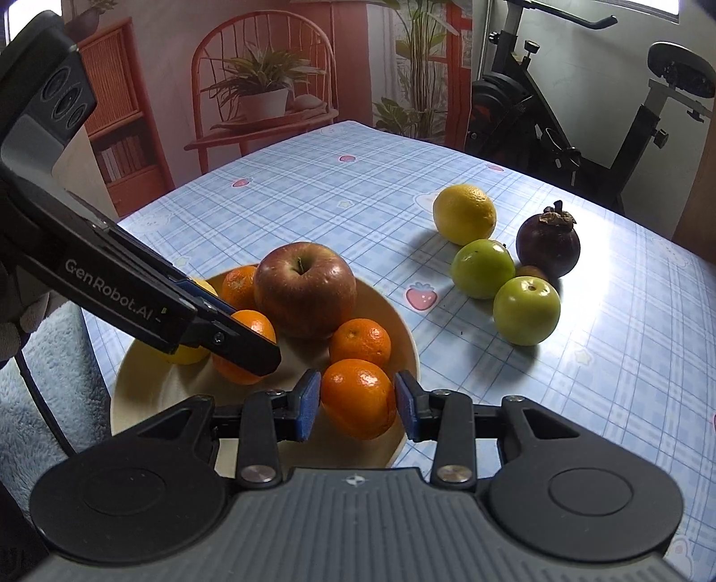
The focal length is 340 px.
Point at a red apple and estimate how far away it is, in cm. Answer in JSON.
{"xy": [304, 285], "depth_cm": 18.5}
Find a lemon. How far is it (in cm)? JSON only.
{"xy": [463, 213], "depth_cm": 26.4}
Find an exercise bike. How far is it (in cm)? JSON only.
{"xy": [515, 130], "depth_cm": 96.0}
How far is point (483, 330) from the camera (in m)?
0.225
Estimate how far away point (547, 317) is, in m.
0.186
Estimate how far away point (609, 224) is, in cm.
32.6
